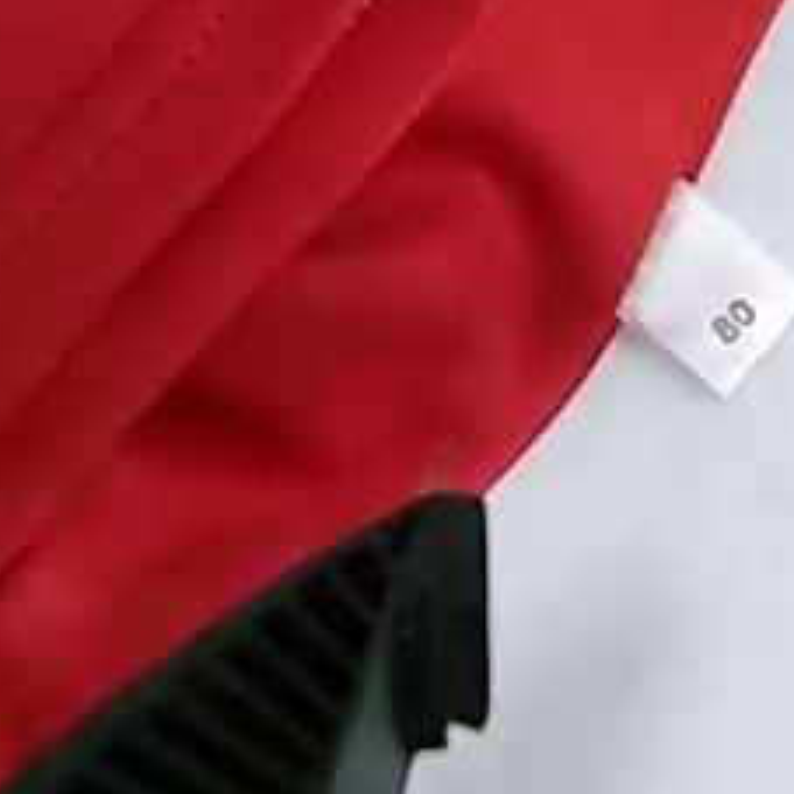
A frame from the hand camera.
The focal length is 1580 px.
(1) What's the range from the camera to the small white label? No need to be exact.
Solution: 16cm
